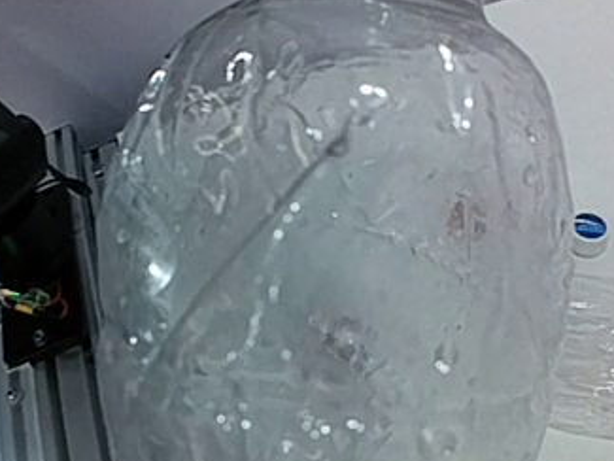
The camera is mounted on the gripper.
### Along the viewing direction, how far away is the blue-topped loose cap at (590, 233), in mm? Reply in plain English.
The camera is 418 mm from the blue-topped loose cap at (590, 233).

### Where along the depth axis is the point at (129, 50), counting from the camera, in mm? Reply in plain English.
It's roughly 673 mm from the lens.

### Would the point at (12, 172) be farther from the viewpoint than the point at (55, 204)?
no

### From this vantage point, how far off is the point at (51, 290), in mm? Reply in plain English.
Maybe 465 mm.

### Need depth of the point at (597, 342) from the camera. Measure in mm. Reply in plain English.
That's 364 mm.

